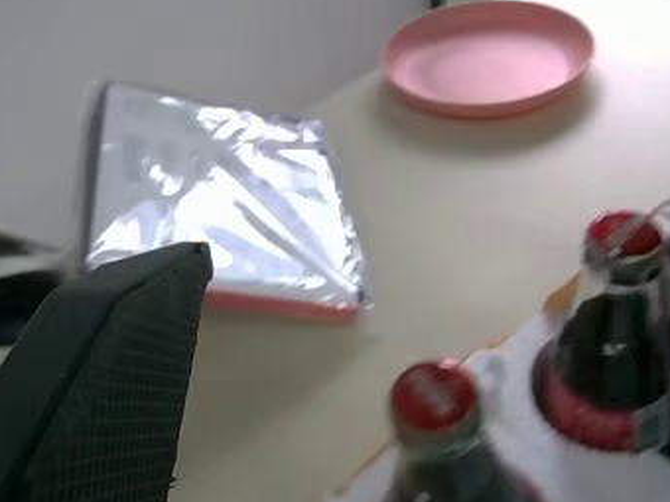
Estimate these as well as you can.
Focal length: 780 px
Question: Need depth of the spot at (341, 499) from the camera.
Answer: ~30.1 cm

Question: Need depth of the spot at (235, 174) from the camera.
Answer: ~54.2 cm

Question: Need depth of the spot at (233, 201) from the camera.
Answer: ~52.2 cm

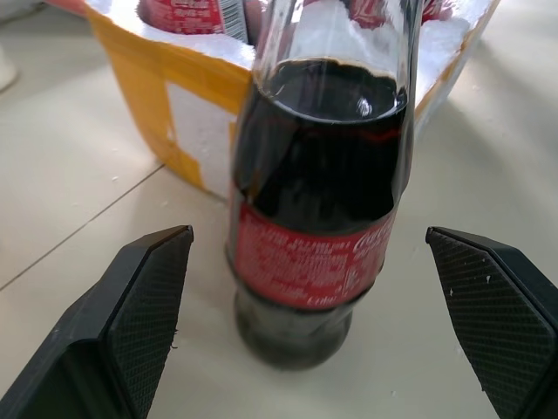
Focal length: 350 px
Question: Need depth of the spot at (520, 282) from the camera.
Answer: ~6.6 cm

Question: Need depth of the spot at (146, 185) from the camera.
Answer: ~23.5 cm

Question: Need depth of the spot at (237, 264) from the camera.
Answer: ~11.0 cm

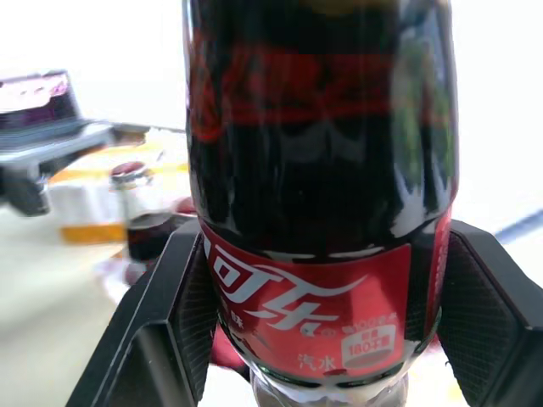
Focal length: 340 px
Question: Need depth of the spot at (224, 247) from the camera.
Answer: ~5.8 cm

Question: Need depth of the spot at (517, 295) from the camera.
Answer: ~5.7 cm

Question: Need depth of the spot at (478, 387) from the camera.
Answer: ~6.2 cm

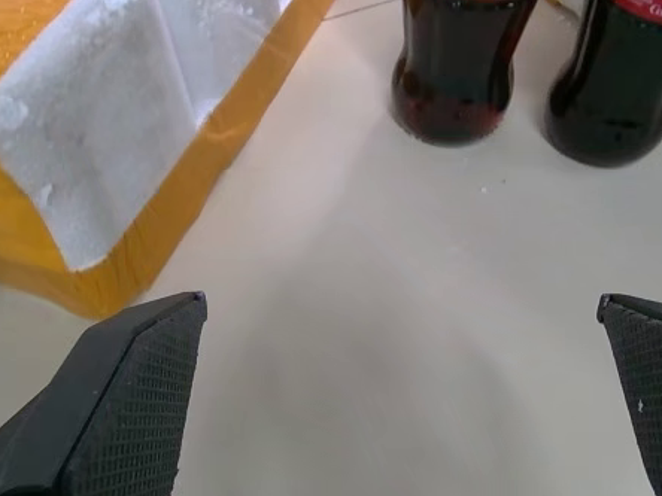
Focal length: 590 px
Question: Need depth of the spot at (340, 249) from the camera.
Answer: ~24.0 cm

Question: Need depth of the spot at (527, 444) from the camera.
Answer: ~18.8 cm

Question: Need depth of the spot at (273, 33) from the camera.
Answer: ~27.6 cm

